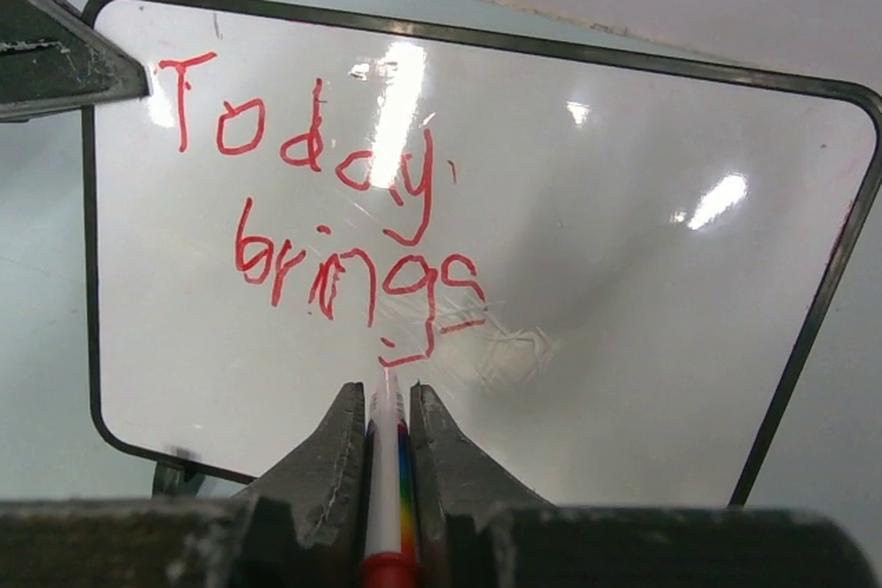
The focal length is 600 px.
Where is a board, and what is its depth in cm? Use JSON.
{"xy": [537, 222], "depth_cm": 22.3}
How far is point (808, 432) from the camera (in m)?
0.312
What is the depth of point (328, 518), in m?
0.072
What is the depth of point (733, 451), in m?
0.234
